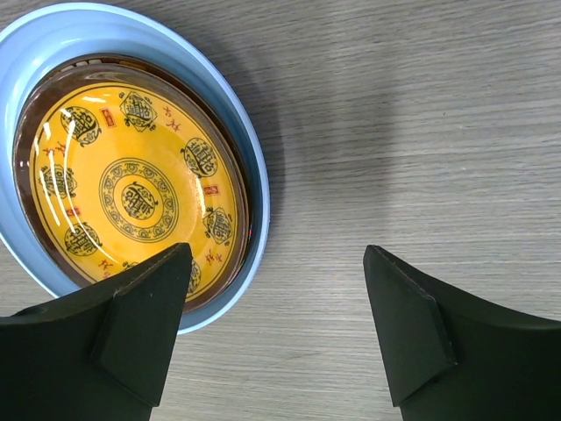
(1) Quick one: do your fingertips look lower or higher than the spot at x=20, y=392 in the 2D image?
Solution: Higher.
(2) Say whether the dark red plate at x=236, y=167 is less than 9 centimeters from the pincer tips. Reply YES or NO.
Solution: YES.
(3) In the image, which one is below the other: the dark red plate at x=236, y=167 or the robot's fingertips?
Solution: The robot's fingertips.
